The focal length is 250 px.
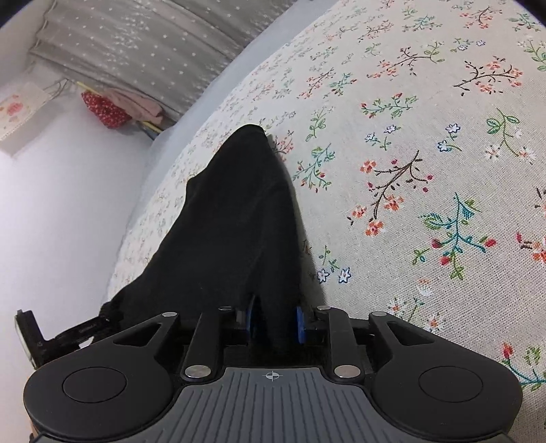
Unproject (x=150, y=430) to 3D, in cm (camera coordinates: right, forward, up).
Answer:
(-2.4, 3.5, -3.8)

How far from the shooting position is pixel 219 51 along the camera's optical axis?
1.747 meters

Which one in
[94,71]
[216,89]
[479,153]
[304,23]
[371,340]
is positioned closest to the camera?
[371,340]

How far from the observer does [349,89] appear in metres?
0.239

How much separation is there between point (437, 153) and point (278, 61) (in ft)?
1.628

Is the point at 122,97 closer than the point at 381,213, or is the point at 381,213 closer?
the point at 381,213

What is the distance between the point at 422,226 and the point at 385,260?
30 millimetres

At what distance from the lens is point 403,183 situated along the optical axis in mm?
151

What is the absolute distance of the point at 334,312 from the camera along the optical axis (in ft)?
0.305

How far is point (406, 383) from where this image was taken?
0.048m

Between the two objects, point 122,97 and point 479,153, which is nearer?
point 479,153

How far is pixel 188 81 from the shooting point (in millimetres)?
1953

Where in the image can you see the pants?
(232, 218)

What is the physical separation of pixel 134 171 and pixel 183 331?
235.2 cm

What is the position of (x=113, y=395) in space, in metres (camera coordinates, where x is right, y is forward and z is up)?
(-0.036, 0.041, -0.036)

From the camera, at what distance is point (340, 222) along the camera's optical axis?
18.0 cm

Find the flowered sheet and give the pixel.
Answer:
(427,153)

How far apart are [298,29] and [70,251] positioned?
1.736m

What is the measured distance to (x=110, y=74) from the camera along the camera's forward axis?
1712mm
